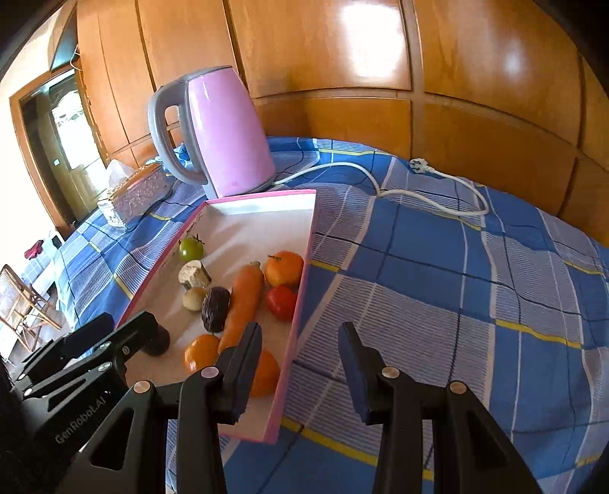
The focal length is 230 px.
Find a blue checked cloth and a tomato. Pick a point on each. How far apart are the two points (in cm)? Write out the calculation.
Blue checked cloth: at (495, 302), depth ≈ 17.9 cm
Tomato: at (280, 299), depth ≈ 19.5 cm
Offset across the image ≈ 22.2 cm
Depth offset = 19.5 - 17.9 = 1.6 cm
Straight-line distance = √(offset across the image² + depth offset²) = √(22.2² + 1.6²) = 22.3 cm
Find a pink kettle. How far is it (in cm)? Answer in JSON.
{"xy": [225, 141], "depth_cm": 31.2}
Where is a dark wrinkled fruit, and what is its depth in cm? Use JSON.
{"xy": [214, 311], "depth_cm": 18.2}
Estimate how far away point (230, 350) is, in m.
0.09
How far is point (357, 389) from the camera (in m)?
0.07
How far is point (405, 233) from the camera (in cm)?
25.9
